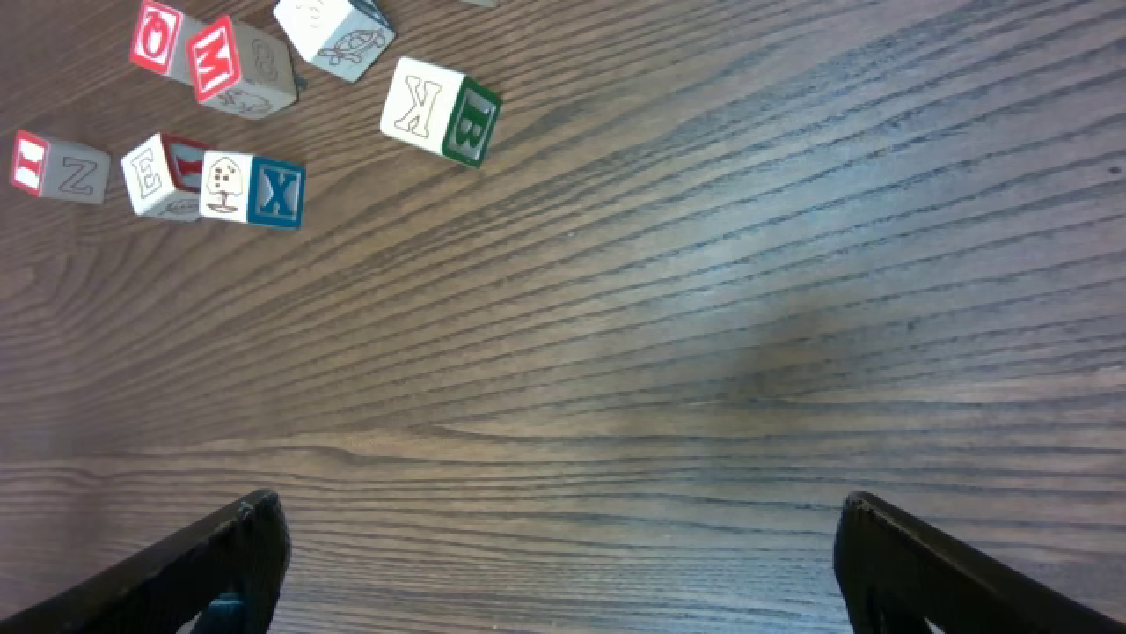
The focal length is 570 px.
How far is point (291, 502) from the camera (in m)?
0.281
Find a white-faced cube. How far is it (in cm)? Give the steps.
Position in the image: (338, 29)
Endpoints: (291, 40), (393, 40)
Apparent size = 393 − 291 = 102 px
Real size ≈ 4.1 cm
Depth = focal length × real size ÷ apparent size = 570 × 4.1 ÷ 102 = 22.9 cm
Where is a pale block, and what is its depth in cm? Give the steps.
Position in the image: (60, 169)
Endpoints: (52, 198), (65, 141)
Apparent size = √((65 − 52)² + (198 − 141)²) = 58 px
Real size ≈ 3.1 cm
Depth = focal length × real size ÷ apparent size = 570 × 3.1 ÷ 58 = 30.5 cm
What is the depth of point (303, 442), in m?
0.277
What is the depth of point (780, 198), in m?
0.192
